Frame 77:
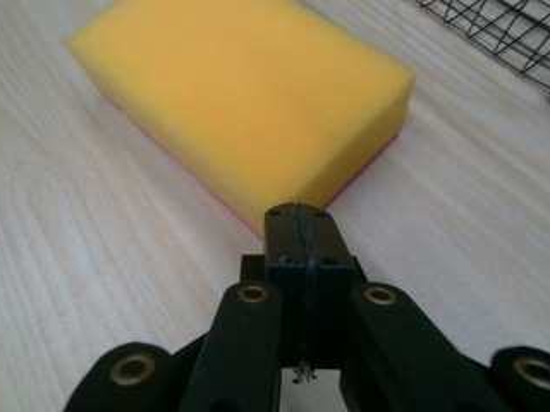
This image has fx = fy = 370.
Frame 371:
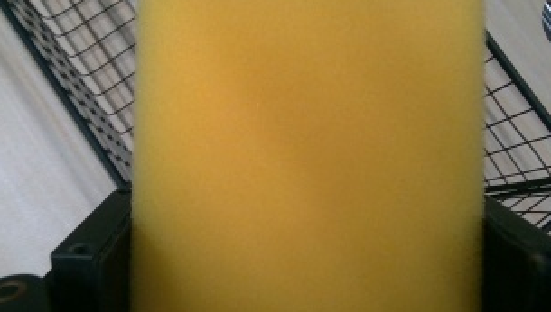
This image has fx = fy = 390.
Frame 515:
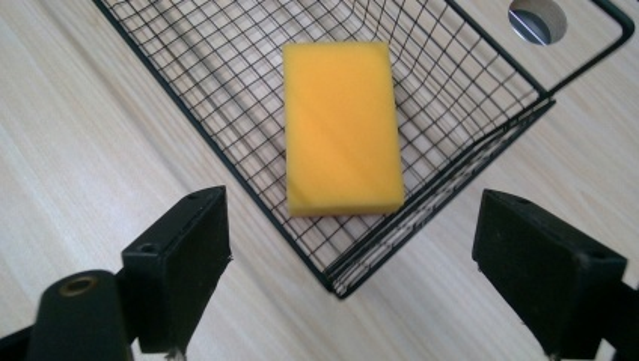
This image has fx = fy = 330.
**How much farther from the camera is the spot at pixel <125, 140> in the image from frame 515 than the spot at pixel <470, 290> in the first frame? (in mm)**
104

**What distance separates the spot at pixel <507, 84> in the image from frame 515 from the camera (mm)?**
253

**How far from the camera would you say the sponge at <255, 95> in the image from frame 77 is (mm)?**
123

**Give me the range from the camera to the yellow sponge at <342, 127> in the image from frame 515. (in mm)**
200

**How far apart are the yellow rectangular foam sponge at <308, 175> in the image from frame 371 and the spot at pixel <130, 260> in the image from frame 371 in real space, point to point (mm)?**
38

